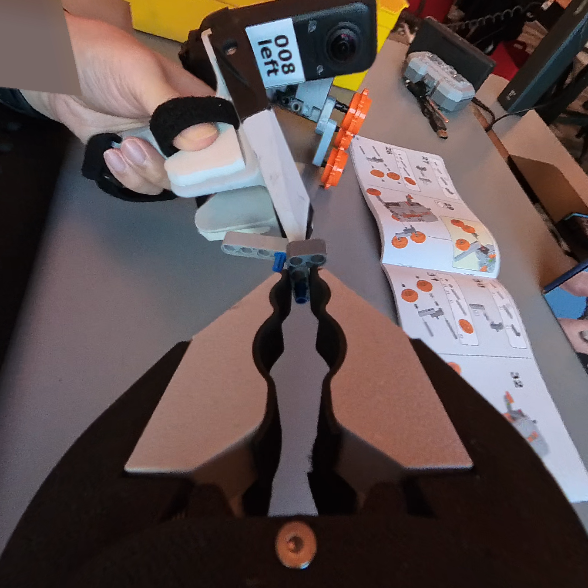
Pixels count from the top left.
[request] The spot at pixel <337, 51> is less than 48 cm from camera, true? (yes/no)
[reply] yes
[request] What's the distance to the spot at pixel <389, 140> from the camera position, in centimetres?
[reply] 41.9
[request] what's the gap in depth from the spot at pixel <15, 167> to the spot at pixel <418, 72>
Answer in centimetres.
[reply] 28.1
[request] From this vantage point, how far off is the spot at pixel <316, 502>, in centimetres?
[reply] 18.3
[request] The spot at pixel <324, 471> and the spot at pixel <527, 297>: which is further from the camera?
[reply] spot at pixel <527, 297>
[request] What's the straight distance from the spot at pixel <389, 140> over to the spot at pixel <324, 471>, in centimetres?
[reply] 37.3
